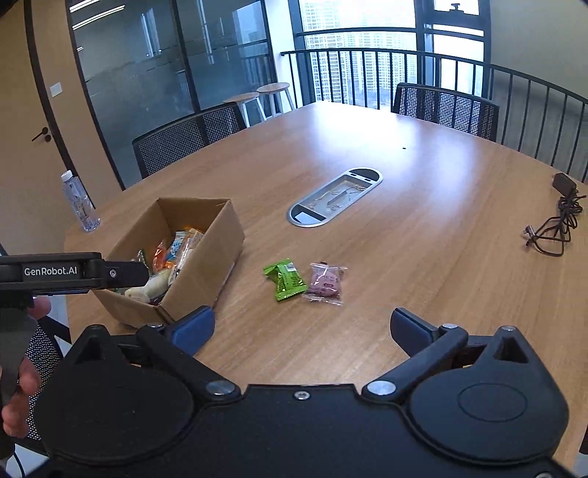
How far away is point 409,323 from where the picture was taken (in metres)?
0.107

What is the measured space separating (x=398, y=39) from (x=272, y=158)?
1.685 meters

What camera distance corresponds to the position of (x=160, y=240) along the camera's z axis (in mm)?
454

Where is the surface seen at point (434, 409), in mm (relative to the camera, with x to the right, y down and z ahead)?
(29, 36, 46)

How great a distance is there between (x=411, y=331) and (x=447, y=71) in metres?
1.849

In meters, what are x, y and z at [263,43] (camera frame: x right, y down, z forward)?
(-0.353, -1.896, 2.081)

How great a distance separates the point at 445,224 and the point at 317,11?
8.252 feet

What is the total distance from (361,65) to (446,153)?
4.944ft

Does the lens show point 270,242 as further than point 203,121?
No

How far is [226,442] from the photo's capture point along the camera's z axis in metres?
0.040

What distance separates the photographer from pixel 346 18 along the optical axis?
1.707m

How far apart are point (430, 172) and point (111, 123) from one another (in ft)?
6.889

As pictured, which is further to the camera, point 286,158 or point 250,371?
point 286,158

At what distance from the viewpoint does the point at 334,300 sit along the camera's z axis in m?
0.367

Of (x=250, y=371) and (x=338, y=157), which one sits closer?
(x=250, y=371)

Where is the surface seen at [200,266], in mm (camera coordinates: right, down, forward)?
(-127, 28, 331)

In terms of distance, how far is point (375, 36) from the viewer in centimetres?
164.0

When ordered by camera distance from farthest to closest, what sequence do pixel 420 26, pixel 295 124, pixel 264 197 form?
pixel 420 26
pixel 295 124
pixel 264 197

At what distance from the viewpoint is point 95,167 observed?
1.575 meters

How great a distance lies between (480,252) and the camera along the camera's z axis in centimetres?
39.2

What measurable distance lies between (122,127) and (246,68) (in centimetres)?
121.7

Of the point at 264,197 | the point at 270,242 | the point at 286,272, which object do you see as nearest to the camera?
the point at 286,272

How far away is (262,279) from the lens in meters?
0.412
